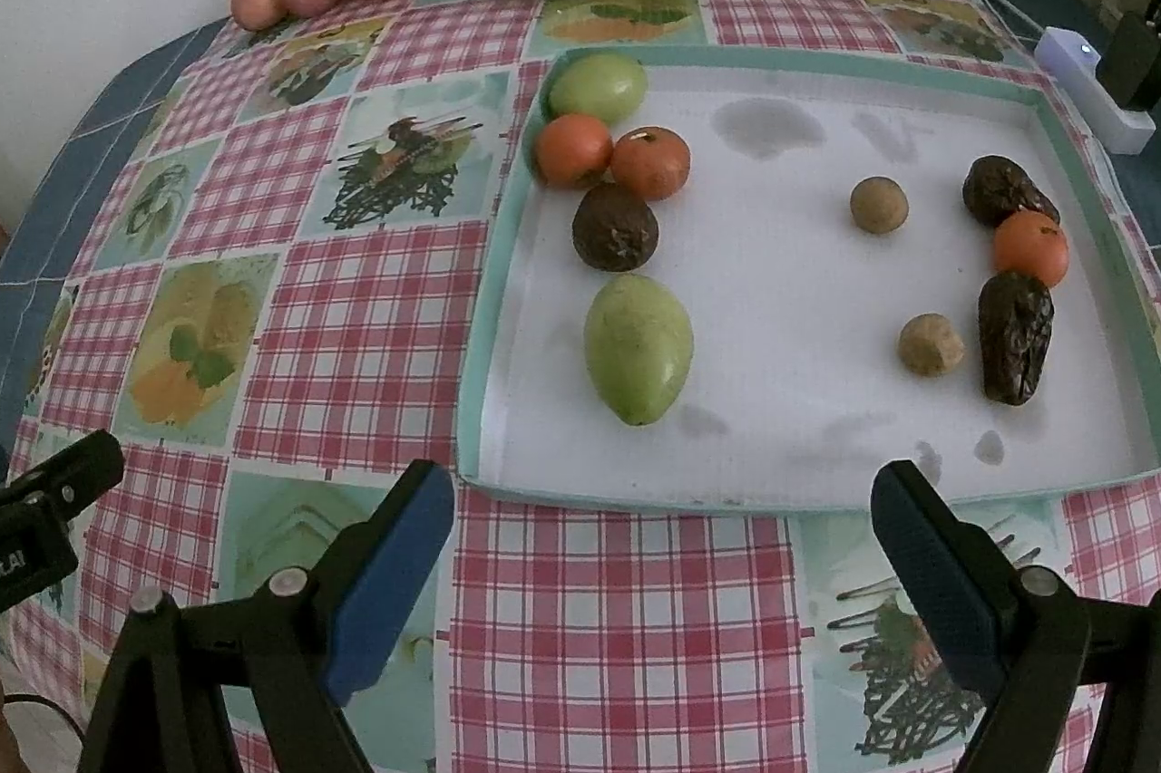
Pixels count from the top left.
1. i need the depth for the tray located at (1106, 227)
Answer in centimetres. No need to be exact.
around 22 cm
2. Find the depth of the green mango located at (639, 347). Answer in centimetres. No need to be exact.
around 18 cm
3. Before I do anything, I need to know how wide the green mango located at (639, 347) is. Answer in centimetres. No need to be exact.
around 4 cm
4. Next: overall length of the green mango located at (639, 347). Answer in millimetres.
around 53 mm
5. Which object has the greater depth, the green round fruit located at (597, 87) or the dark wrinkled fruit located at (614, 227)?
the green round fruit
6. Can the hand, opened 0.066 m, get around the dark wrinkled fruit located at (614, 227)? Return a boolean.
true
